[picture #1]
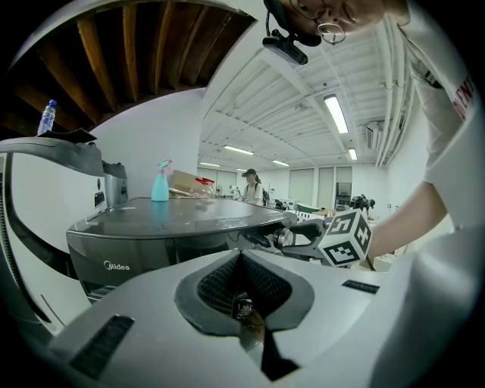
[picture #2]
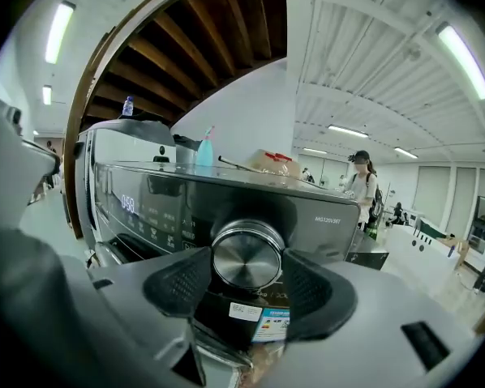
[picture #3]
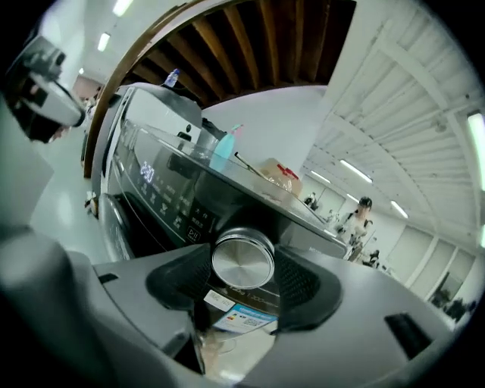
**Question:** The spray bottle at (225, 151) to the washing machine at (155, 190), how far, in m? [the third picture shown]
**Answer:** 0.47 meters

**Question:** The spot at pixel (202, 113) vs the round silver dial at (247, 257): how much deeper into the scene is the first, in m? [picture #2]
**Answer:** 1.41 meters

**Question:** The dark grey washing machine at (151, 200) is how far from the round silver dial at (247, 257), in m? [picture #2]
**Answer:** 0.12 meters

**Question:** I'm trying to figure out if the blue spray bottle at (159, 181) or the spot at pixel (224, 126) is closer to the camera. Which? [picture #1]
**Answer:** The blue spray bottle at (159, 181)

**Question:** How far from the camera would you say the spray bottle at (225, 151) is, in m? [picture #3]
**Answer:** 0.56 meters

